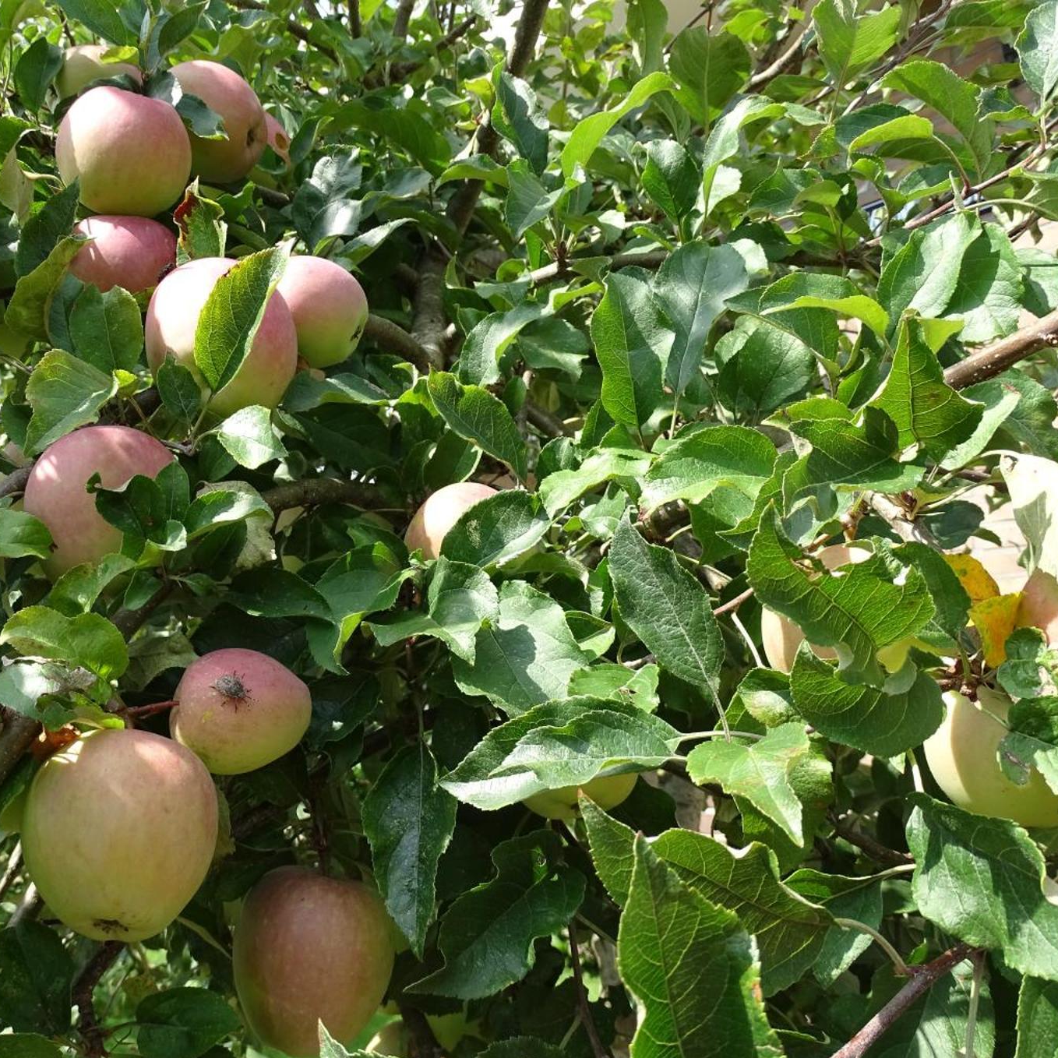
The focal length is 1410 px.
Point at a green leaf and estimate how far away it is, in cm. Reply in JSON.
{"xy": [407, 838], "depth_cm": 53.3}
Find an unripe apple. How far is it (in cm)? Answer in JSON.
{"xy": [119, 832], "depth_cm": 48.6}
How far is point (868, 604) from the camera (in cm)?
42.1
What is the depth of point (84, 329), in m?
0.588
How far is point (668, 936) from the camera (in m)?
0.353
